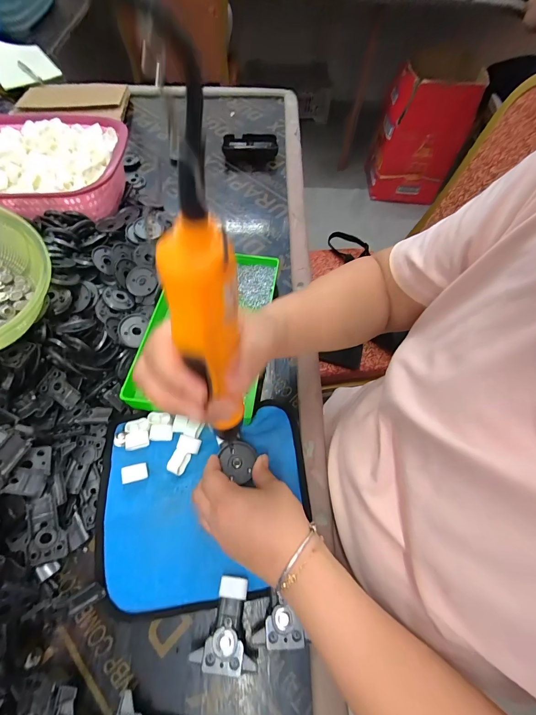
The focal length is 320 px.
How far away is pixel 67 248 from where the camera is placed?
16.89 inches

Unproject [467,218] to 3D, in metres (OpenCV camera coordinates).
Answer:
(0.161, -0.112, 0.259)

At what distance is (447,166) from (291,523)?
183.6 centimetres

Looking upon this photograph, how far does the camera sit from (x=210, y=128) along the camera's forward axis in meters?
0.683

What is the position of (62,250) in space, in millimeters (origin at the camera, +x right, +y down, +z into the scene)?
(-272, -142, 425)

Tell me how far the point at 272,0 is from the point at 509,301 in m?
1.598

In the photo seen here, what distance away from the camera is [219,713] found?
0.269 metres

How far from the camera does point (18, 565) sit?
0.944 ft

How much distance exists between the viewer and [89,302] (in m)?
0.421

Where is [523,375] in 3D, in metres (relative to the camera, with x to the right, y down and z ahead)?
(0.161, 0.011, 0.203)

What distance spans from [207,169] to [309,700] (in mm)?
757

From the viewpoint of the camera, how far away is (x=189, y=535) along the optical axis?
0.321 meters

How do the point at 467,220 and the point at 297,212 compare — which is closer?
the point at 467,220

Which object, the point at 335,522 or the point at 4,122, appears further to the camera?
the point at 4,122

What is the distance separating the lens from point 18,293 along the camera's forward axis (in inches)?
14.95

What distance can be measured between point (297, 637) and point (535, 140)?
0.855 m

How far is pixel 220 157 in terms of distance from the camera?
63.4 cm

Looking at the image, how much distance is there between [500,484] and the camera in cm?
19.6

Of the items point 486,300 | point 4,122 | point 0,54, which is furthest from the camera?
point 0,54

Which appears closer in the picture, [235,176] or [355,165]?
[235,176]

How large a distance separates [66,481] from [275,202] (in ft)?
1.739

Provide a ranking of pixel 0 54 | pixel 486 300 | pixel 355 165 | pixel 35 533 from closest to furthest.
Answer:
1. pixel 486 300
2. pixel 35 533
3. pixel 0 54
4. pixel 355 165

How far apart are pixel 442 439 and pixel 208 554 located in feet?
0.792
